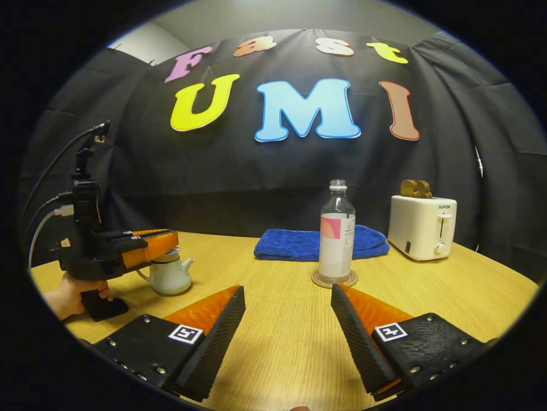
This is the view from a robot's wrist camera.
What's the 3D distance the spot at (x=345, y=265) to the spot at (x=333, y=206)? Roughly is fine.
I'd say 12 centimeters.
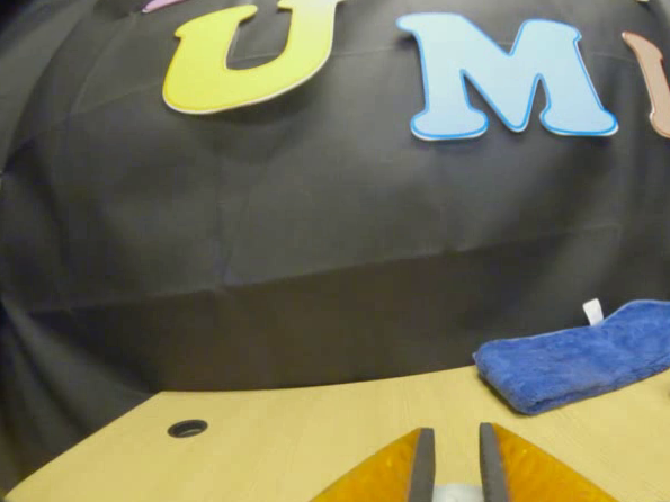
What's the 3D distance the spot at (x=644, y=151) to the spot at (x=458, y=48)? Roughly is fine.
I'd say 40 centimeters.
